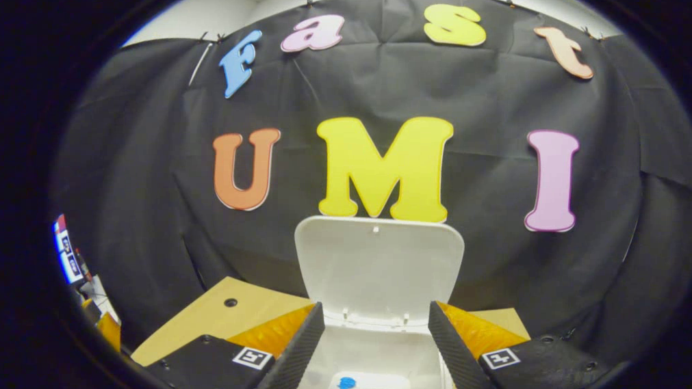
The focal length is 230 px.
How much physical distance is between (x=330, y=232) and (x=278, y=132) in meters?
0.496

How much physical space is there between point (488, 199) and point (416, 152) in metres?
0.207

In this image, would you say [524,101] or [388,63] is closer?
[524,101]

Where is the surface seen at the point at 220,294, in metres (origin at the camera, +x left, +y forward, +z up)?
(0.489, 0.661, -0.393)

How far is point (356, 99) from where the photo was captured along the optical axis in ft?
1.709

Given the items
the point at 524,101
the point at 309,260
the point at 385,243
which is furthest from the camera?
the point at 524,101

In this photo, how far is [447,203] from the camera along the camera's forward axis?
48.0cm

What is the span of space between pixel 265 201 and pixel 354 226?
505mm

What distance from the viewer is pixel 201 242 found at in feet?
2.486

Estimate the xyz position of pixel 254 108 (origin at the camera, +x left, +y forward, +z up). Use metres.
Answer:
(0.297, 0.629, 0.321)

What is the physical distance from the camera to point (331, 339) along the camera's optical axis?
0.843 feet

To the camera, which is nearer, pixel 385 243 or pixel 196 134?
pixel 385 243

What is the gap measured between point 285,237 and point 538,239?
706 millimetres

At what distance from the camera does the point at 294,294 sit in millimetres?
684

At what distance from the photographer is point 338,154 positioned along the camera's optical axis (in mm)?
547

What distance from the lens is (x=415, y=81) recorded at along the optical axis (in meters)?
0.474

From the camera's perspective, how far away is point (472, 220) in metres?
0.462

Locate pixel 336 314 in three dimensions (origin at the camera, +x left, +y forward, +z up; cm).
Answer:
(1.7, 25.7, -17.7)

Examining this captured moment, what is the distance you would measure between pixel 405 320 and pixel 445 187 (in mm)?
350

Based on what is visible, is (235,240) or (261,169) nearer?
(261,169)

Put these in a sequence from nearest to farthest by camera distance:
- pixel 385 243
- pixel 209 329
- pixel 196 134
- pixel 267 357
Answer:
pixel 267 357, pixel 385 243, pixel 209 329, pixel 196 134

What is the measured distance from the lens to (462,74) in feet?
1.418

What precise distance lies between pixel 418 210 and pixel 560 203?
1.227 ft
